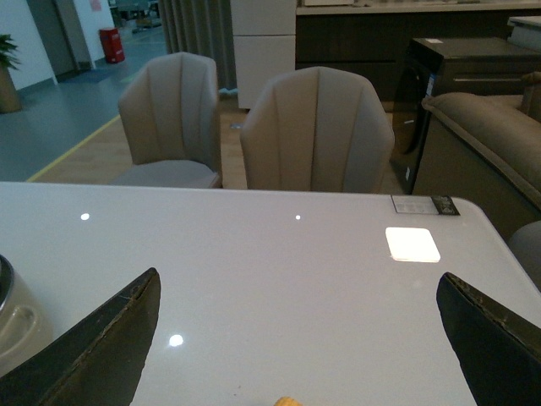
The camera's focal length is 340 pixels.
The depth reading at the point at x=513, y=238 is 62 centimetres.
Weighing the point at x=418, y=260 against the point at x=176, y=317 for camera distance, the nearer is the point at x=176, y=317.
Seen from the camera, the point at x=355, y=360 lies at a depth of 46 centimetres.
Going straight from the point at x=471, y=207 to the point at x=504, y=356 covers 81 centimetres.
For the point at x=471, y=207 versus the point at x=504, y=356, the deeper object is the point at x=471, y=207.
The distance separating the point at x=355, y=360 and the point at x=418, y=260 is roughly 26 centimetres.
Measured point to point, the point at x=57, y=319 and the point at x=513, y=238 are 79 centimetres apart.
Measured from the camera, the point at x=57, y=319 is 51 centimetres away.
